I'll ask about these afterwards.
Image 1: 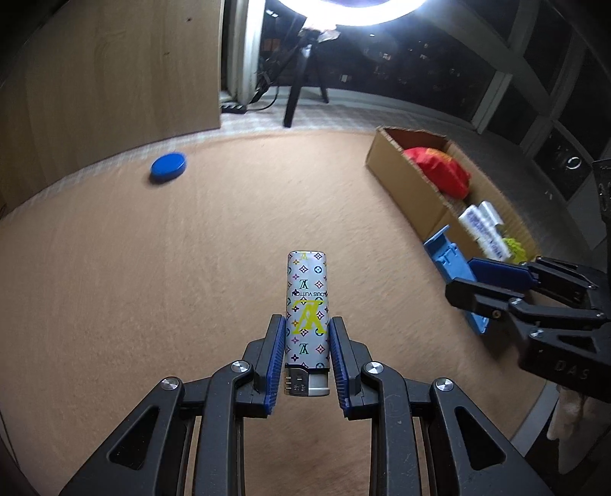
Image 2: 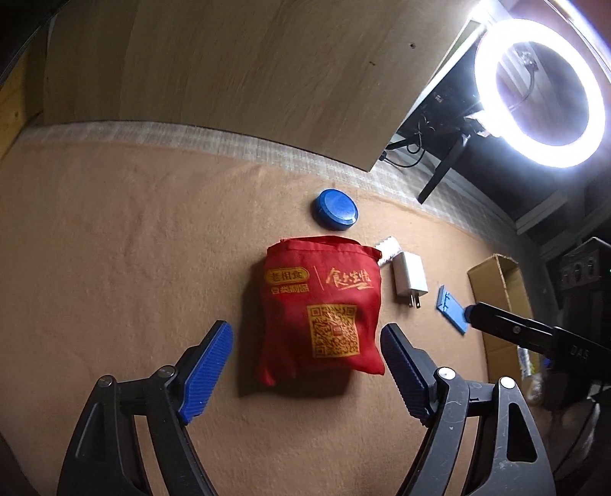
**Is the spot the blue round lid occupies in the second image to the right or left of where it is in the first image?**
right

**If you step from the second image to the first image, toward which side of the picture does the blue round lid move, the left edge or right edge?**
left edge

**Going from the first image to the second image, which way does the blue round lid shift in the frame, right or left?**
right

